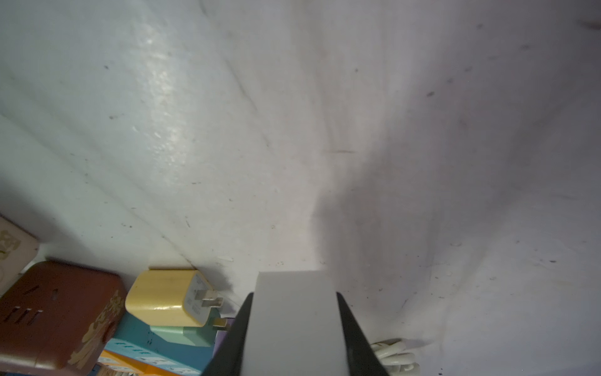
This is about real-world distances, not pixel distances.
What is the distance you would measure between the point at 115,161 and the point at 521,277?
0.242m

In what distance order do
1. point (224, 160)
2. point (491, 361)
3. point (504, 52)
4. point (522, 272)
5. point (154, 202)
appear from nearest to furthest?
1. point (504, 52)
2. point (224, 160)
3. point (154, 202)
4. point (522, 272)
5. point (491, 361)

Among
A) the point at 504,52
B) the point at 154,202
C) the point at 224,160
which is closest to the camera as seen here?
the point at 504,52

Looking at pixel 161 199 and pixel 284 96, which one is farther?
pixel 161 199

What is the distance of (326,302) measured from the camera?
0.084 meters

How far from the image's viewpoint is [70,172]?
0.100 meters

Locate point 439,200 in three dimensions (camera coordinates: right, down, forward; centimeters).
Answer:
(6.7, 0.7, 9.9)

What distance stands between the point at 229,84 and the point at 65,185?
0.347 feet

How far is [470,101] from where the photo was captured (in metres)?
0.070

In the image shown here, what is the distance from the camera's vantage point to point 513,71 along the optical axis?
2.51 inches

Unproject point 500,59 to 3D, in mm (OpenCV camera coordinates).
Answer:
(60, -35, 62)

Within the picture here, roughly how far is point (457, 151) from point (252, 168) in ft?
0.271

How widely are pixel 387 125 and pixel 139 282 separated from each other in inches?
7.29

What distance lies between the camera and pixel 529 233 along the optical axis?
0.110 meters

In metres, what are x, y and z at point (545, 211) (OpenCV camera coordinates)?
(0.117, 0.012, 0.099)

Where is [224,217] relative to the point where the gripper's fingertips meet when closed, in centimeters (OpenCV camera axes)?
(-4.0, -3.4, 2.0)

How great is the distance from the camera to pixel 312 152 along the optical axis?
86mm

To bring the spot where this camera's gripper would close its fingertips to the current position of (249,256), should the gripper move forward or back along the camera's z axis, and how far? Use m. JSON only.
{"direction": "forward", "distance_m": 0.046}

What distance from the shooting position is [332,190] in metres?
0.098

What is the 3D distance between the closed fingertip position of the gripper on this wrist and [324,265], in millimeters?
52

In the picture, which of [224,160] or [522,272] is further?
[522,272]

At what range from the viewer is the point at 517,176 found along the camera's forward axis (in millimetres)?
88

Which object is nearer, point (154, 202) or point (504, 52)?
point (504, 52)

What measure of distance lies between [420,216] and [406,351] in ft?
0.813

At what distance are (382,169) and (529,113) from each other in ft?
0.163

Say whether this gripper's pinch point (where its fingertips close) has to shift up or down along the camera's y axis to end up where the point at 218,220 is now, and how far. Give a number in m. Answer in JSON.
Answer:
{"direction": "up", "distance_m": 0.032}

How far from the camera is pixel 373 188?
0.096 meters
